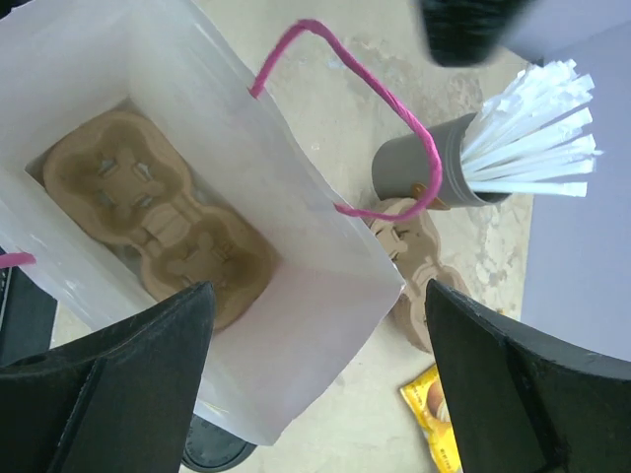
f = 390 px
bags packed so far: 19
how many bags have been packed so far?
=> 19 bags have been packed so far.
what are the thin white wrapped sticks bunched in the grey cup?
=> Wrapped straws
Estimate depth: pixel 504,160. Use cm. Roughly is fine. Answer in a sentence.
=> It's 44cm away.
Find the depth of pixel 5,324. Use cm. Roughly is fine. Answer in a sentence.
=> It's 35cm away.
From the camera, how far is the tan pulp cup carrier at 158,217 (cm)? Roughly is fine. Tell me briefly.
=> Maybe 36cm.
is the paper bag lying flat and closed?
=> No, it's open.
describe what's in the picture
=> A gripper is over an open white paper bag with pink twisted handles and a brown pulp cup carrier inside, with another carrier, a grey cup of wrapped straws and a yellow packet nearby on the counter.
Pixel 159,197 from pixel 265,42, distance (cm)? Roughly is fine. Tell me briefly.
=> Roughly 23cm in a straight line.
